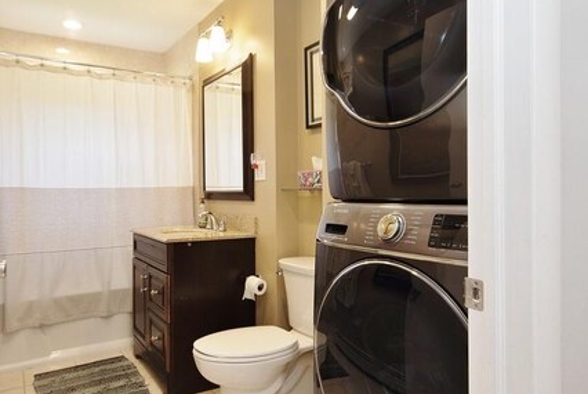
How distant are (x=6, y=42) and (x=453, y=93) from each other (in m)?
3.45

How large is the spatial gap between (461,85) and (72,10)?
9.41 feet

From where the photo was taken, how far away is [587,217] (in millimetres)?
754

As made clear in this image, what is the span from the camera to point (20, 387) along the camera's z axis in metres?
2.35

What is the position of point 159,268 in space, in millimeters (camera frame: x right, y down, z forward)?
(-795, 420, 2349)

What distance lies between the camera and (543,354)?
2.20 feet

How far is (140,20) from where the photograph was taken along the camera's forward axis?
2951 mm

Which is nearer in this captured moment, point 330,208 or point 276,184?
point 330,208

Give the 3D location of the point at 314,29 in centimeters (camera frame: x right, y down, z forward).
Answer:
(10, -89, 217)

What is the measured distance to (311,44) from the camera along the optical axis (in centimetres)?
219

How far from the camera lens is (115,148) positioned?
9.48ft

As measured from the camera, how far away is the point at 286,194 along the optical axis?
7.58ft

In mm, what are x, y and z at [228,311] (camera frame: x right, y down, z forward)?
(-389, 666, 2370)

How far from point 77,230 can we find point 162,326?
1.01 meters

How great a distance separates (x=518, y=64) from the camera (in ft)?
2.11

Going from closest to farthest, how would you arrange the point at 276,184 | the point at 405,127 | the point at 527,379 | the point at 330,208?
the point at 527,379 → the point at 405,127 → the point at 330,208 → the point at 276,184

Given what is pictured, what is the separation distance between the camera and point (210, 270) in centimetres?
233

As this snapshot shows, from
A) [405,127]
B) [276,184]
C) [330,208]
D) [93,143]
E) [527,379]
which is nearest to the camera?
[527,379]

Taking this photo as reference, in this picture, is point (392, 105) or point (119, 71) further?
point (119, 71)

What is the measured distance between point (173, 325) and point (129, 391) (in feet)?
1.69

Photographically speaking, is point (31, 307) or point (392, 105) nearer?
point (392, 105)

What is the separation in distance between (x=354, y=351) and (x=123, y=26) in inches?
117

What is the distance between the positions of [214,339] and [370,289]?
1.05 metres
